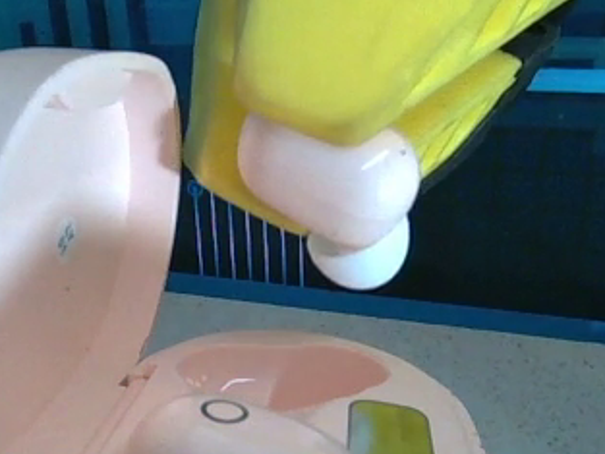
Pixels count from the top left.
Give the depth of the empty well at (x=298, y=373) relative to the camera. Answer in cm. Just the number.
8.9
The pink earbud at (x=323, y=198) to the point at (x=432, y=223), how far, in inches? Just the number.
24.4
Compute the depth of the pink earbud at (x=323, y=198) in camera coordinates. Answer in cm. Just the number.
8.1
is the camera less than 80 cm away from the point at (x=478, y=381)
yes
